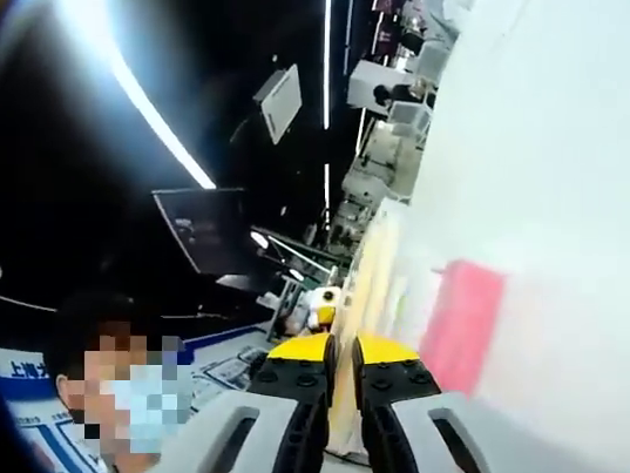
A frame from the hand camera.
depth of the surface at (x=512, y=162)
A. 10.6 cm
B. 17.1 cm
B
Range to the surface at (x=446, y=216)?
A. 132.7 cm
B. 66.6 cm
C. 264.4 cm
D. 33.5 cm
D
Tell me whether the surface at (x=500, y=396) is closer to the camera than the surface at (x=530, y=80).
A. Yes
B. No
A
